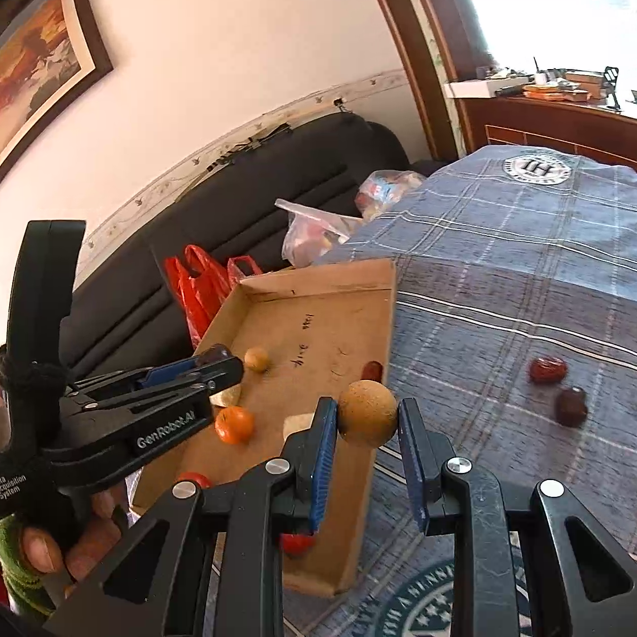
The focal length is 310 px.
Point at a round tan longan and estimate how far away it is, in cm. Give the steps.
Location: (368, 420)
Edges: (367, 379), (367, 447)
Apparent span = 447 - 379 = 68 px
Real span ≈ 2.6 cm
Distance = focal length × real span / apparent span = 310 × 2.6 / 68 = 11.9 cm
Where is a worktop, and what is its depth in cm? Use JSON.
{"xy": [535, 292], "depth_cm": 26.6}
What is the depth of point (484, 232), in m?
0.366
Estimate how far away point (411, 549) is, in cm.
16.2
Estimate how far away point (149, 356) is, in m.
0.952
